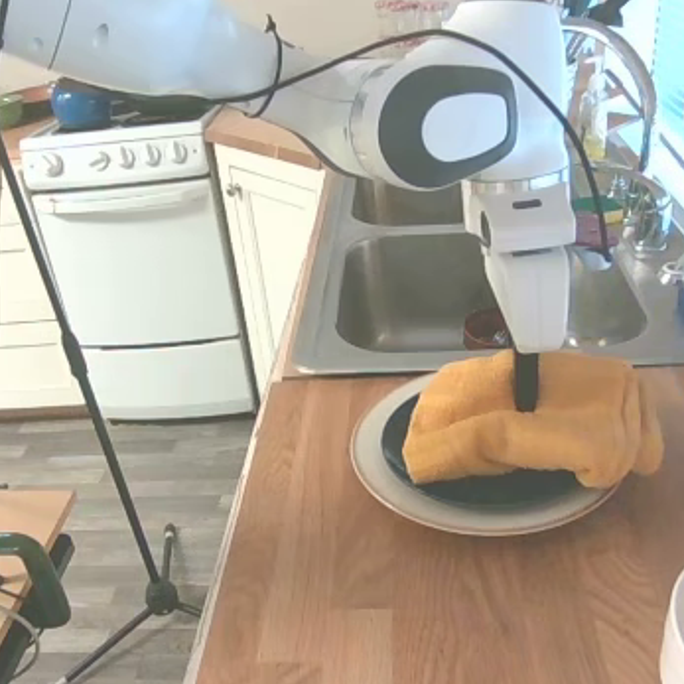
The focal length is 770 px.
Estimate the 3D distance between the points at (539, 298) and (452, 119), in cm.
14.7
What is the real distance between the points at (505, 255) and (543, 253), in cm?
2.7
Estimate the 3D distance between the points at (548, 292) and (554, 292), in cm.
0.4
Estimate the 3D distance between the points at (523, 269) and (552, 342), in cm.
6.2
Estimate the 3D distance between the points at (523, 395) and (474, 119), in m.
0.272
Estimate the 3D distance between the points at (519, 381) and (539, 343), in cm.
11.4
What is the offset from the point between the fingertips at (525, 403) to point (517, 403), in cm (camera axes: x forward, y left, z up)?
-0.9, 1.0, 0.0
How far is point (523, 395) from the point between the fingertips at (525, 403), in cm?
1.7
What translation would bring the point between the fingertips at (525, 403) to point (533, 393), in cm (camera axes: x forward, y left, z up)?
-1.6, -0.3, 1.0
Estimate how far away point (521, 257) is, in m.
0.581
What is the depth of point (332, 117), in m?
0.610
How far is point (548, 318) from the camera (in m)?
0.583
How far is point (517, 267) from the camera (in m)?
0.578
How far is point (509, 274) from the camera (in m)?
0.578
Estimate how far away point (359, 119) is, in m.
0.566
